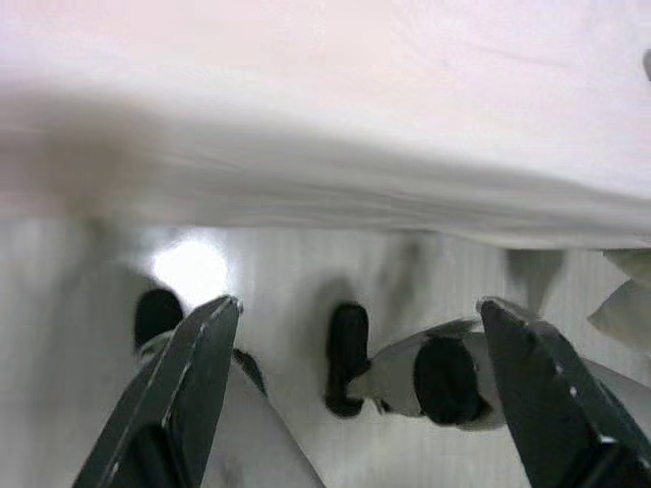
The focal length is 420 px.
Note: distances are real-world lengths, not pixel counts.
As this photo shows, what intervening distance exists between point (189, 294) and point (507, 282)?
613 millimetres

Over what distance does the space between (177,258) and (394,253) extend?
36.1cm

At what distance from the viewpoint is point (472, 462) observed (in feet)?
2.604

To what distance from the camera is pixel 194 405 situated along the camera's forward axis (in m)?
0.078

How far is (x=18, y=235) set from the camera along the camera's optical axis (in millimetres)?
522

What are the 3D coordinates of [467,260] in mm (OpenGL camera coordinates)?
(275, -34, -796)

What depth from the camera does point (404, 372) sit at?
1.448 feet

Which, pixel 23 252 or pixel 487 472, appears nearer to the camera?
pixel 23 252

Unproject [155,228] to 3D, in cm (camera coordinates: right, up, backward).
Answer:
(-24.0, 2.1, -58.3)

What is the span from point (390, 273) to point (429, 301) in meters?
0.099

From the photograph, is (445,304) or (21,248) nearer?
(21,248)

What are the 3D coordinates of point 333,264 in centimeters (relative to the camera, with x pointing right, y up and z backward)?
(1.3, -3.6, -68.4)

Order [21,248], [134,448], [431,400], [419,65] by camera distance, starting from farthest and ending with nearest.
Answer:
[21,248] > [431,400] > [419,65] > [134,448]

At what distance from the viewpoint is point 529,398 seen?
3.33 inches

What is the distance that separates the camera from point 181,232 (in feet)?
1.956

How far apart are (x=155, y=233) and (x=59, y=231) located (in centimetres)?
11.6

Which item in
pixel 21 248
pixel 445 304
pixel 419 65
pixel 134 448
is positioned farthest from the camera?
pixel 445 304

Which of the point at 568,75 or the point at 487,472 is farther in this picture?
the point at 487,472

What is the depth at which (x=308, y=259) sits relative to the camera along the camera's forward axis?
2.189 ft

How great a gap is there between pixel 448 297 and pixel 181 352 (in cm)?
74.3

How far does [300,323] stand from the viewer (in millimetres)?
659

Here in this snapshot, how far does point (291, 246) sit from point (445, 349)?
33.9 centimetres

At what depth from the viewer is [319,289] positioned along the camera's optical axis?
2.209ft
